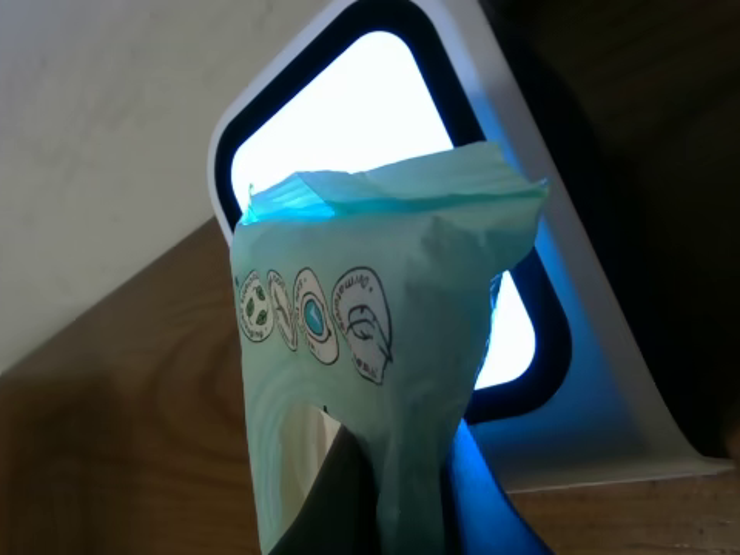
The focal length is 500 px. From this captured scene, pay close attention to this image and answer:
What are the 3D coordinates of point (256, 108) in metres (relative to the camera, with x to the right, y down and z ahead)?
(-0.028, -0.043, 0.127)

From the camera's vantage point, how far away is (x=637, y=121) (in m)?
0.15

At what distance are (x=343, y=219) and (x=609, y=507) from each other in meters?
0.12

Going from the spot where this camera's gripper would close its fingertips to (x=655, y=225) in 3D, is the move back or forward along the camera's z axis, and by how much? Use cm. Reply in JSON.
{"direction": "forward", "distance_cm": 4.4}

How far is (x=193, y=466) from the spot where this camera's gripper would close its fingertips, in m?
0.25

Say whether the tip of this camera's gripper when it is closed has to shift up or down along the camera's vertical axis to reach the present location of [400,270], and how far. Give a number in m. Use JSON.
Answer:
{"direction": "up", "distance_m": 0.035}

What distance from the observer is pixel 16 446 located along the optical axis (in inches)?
22.87

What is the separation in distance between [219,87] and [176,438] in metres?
0.22

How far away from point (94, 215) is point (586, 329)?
0.30m

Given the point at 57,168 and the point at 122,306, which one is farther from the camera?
the point at 122,306

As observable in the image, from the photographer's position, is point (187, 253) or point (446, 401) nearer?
point (446, 401)

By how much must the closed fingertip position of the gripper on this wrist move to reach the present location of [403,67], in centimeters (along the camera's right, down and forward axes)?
(0.3, -7.7, 0.5)

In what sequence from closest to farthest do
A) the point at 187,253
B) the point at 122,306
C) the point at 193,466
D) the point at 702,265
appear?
the point at 702,265
the point at 193,466
the point at 187,253
the point at 122,306

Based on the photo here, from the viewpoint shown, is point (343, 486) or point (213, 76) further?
point (213, 76)

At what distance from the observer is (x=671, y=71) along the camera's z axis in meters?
0.14

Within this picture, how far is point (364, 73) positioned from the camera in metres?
0.11

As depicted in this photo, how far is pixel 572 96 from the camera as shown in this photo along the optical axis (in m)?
0.16

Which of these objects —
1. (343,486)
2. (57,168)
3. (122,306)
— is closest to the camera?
(343,486)

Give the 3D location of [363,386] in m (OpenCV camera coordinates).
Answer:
(-0.001, 0.017, 0.080)

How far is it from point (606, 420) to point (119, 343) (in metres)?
0.40

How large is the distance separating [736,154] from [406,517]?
0.13 meters

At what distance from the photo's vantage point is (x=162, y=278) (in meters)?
0.36

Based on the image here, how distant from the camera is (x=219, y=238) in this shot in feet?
1.03

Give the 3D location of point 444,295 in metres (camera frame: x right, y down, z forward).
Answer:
(0.011, 0.003, 0.076)

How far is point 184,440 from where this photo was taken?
0.31 meters

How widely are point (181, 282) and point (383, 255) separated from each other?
292 mm

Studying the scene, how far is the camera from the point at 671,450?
0.08 m
